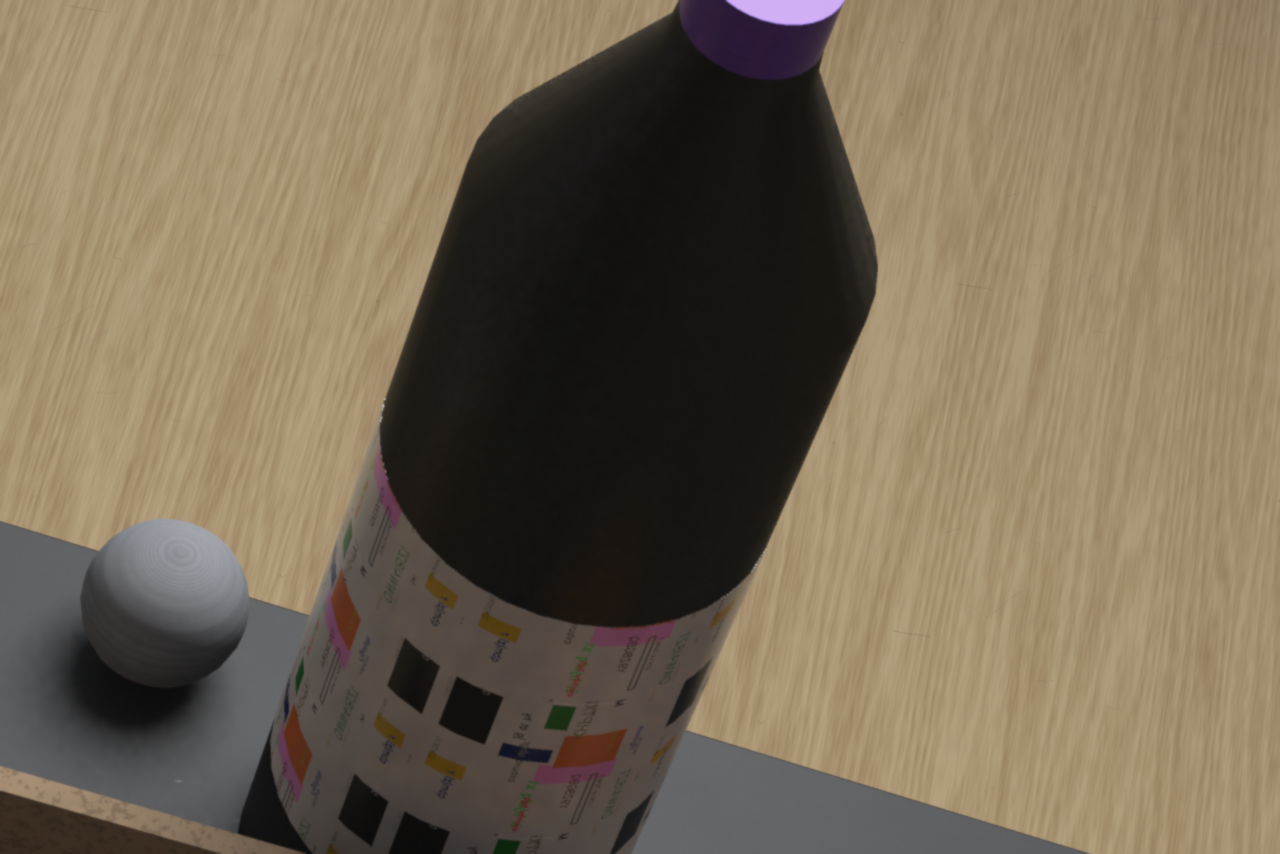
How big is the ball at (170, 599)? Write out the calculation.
Physical size: about 4.0 cm
Endpoints: (89, 640), (240, 565)
Size in pixels = sqrt((240 - 89)^2 + (640 - 565)^2) = 169 px
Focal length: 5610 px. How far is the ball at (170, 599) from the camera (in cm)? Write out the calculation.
Depth = focal length * physical size / size in pixels = 5610 * 4.0 / 169 = 132.8 cm
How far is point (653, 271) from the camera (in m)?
1.109
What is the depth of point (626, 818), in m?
1.252
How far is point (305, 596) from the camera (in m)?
2.271
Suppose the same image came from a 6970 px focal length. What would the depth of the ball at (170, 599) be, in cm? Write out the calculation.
Depth = focal length * physical size / size in pixels = 6970 * 4.0 / 169 = 165.0 cm
